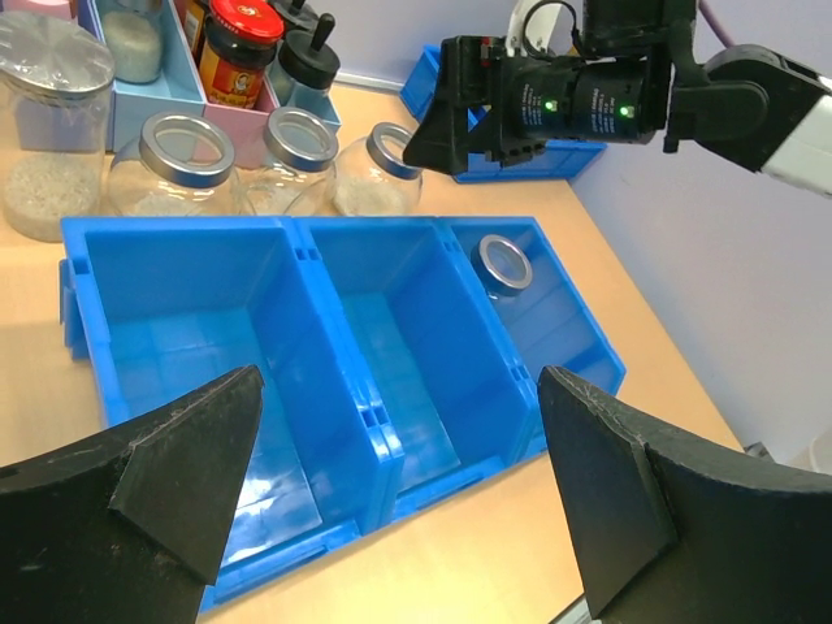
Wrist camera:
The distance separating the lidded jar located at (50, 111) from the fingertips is 31 cm.
